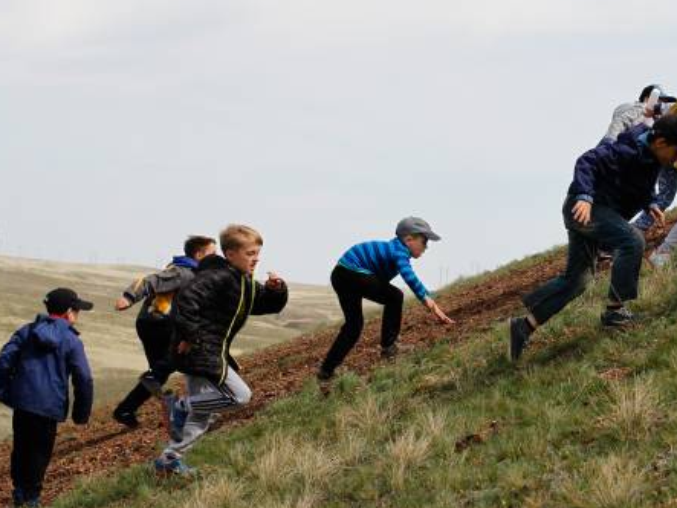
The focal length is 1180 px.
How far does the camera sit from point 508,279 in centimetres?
1668

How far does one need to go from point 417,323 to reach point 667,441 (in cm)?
782

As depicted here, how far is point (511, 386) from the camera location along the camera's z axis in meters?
9.26

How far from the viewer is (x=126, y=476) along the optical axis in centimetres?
1054

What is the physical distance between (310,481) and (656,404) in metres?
2.58

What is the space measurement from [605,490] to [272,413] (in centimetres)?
558

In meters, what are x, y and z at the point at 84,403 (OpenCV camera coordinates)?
(-2.20, 1.30, 10.57)

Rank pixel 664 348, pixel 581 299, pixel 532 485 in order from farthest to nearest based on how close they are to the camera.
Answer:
pixel 581 299 > pixel 664 348 > pixel 532 485

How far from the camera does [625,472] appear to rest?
6486 millimetres

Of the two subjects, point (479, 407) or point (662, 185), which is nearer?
point (479, 407)

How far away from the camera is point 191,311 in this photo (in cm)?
965

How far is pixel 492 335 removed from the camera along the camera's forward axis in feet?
37.7

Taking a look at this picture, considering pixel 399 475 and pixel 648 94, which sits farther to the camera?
pixel 648 94

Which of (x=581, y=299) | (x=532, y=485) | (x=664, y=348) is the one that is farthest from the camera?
(x=581, y=299)

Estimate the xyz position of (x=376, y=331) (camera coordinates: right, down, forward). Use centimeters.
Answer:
(52, 103, 1577)

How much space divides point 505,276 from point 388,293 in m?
5.96

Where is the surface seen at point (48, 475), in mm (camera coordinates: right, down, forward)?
(-2909, 2224, 12296)

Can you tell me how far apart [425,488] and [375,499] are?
406 millimetres

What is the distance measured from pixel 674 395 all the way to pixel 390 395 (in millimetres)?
3334

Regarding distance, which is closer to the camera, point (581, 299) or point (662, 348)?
point (662, 348)

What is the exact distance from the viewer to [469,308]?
48.2 feet

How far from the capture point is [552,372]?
360 inches

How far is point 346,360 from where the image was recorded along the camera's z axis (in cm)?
1354
